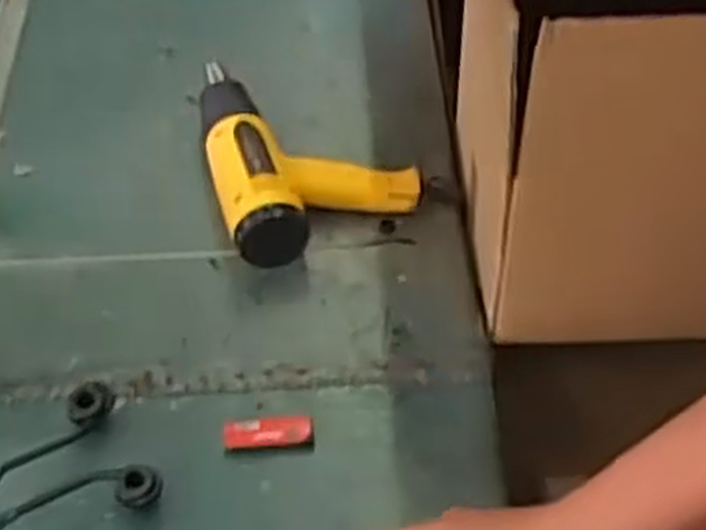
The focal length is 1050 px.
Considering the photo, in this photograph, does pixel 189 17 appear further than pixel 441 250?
Yes

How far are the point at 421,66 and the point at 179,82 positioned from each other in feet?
0.908

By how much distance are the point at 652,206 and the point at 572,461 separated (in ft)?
1.846

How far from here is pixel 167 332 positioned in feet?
3.130

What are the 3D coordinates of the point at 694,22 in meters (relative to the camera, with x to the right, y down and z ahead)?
(0.227, -0.162, 0.701)

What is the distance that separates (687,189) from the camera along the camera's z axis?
768 millimetres

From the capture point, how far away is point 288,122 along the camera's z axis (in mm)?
1133

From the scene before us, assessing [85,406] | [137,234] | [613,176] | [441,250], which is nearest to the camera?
[613,176]

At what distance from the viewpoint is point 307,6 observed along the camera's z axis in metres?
1.257

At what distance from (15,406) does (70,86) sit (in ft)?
1.286

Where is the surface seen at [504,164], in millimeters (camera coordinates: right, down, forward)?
(115, -77, 804)

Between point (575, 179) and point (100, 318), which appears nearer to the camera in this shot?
point (575, 179)

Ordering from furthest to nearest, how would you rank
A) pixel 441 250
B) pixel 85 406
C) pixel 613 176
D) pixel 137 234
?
pixel 137 234 > pixel 441 250 > pixel 85 406 > pixel 613 176

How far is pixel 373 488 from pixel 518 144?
310 mm

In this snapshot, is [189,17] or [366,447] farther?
[189,17]

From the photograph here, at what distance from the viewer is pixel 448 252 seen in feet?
3.351

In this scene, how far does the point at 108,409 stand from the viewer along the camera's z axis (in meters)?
0.913

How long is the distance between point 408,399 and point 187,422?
7.47 inches

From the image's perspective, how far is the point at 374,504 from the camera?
0.875 meters

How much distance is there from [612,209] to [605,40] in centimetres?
13.7

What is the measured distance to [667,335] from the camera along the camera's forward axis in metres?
0.945

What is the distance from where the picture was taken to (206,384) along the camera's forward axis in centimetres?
93.5

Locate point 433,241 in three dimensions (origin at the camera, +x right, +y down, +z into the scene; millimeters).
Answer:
(78, -24, 1029)
